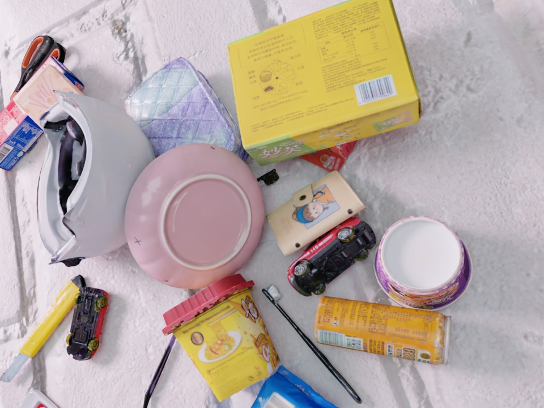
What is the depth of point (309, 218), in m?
0.66
